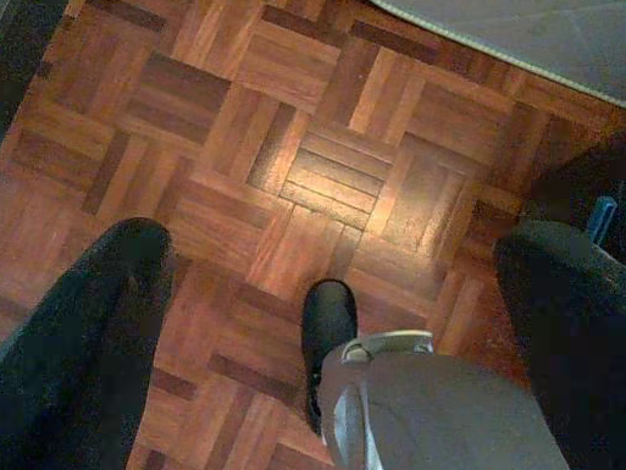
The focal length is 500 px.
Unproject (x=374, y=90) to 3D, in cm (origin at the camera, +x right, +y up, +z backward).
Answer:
(7.8, 18.4, -63.1)

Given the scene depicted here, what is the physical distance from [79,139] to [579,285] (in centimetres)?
65.2

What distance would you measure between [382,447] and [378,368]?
52 millimetres

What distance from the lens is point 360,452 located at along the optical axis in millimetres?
274

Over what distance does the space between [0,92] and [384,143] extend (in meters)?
0.48

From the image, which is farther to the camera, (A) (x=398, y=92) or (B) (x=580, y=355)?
(A) (x=398, y=92)

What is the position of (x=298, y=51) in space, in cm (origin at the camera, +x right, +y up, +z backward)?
(-1.9, 23.5, -63.1)

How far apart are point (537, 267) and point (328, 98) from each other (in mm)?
573

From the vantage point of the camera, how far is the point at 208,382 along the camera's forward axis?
620 millimetres

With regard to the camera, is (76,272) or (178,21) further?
(178,21)

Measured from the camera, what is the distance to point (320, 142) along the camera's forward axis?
2.074 feet

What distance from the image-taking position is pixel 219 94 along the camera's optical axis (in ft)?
2.07

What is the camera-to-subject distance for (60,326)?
64 millimetres

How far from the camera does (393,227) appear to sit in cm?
63.2

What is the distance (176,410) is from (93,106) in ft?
1.30

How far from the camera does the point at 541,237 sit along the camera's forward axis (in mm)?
92

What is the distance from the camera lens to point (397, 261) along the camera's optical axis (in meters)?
0.63

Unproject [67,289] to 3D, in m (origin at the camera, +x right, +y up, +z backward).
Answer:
(-0.035, -0.008, -0.071)

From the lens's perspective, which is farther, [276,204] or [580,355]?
[276,204]

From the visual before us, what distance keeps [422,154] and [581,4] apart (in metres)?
0.23

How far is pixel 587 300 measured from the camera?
0.07 metres
